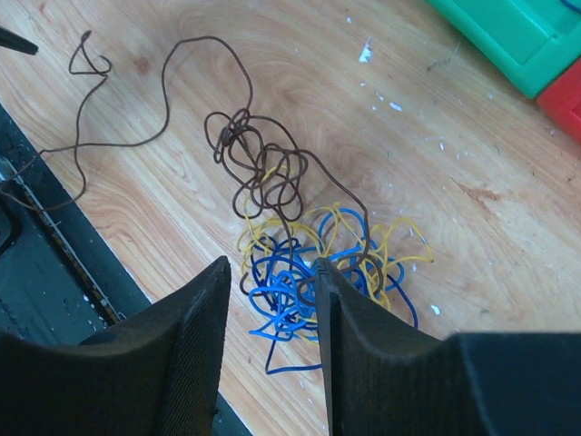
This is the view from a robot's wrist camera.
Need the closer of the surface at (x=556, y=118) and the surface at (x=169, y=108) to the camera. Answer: The surface at (x=556, y=118)
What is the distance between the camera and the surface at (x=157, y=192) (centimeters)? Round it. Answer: 29 cm
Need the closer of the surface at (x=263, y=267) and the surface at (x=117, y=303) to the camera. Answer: The surface at (x=263, y=267)
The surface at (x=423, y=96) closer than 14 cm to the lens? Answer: No
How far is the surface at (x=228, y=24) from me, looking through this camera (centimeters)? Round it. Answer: 29 cm
